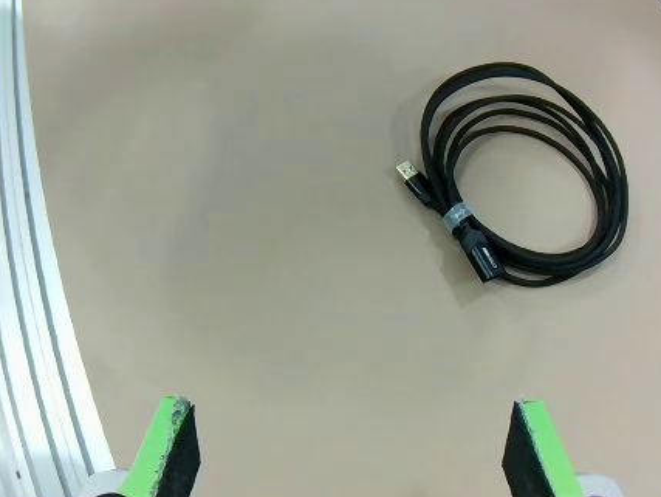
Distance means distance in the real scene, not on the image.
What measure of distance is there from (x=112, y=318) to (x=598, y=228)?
13.27 inches

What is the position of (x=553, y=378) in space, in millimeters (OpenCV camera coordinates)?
(143, 83, 332)

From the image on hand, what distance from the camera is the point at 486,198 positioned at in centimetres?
37.6

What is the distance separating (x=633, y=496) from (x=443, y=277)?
198 mm

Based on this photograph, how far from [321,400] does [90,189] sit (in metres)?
0.218

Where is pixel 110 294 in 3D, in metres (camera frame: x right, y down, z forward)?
(-0.144, 0.030, 0.347)

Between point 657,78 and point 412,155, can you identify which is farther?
point 657,78

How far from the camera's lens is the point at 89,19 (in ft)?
1.426

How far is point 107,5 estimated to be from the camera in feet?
1.447

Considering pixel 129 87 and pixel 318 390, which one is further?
pixel 129 87

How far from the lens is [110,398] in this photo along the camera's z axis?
322 millimetres

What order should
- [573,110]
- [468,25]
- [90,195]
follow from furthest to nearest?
[468,25] → [573,110] → [90,195]

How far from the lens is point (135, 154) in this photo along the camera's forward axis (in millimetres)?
384

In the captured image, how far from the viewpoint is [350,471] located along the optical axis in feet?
1.020

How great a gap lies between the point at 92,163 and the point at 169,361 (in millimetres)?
160

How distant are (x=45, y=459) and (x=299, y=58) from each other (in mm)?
413

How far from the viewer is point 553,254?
0.354 metres

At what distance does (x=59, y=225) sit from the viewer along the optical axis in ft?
1.194

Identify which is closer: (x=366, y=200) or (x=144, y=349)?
(x=144, y=349)

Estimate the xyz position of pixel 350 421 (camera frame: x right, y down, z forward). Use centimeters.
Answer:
(1.2, 10.3, 32.1)

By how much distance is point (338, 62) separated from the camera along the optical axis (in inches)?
16.35

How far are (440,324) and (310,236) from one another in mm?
101

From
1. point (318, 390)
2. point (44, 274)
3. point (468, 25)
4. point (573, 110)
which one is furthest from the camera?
point (44, 274)
